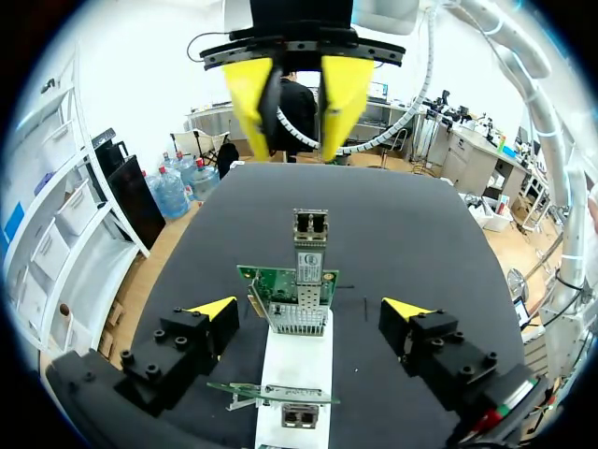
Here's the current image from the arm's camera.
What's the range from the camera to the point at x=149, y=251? Its depth is about 1233 millimetres.
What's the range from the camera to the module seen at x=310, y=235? Its depth is about 108 millimetres.
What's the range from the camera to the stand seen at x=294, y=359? Its depth is about 191 millimetres.
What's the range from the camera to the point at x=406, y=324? Its depth is about 74 millimetres.
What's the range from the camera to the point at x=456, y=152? Its depth is about 1383 millimetres.
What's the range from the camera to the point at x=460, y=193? Its depth is about 1463 millimetres.
